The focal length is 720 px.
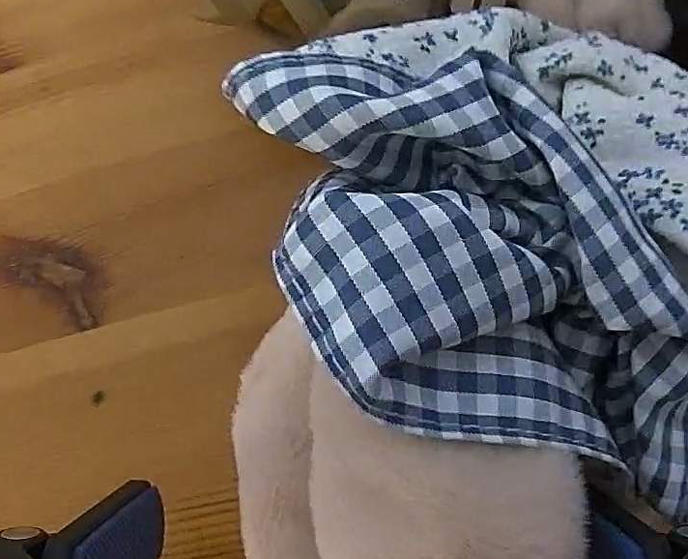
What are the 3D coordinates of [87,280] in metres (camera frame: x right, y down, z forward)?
(-0.072, 0.000, 0.194)

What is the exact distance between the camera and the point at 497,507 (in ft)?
0.339

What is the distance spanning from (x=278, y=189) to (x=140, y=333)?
0.056 metres

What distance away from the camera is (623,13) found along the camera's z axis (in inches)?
7.39

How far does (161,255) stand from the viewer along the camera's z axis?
0.643 feet

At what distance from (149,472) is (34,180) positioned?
0.312ft

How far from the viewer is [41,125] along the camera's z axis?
0.688 ft

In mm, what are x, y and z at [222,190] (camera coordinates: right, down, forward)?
(-35, -26, 203)

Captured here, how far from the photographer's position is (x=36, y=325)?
0.621 ft

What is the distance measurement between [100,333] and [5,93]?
3.64 inches

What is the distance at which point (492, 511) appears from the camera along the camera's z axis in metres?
0.103

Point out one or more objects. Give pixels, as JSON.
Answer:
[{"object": "beige plush toy", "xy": [412, 539]}]

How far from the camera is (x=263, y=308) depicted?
190 millimetres

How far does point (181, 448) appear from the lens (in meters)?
0.179

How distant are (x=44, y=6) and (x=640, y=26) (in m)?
0.194
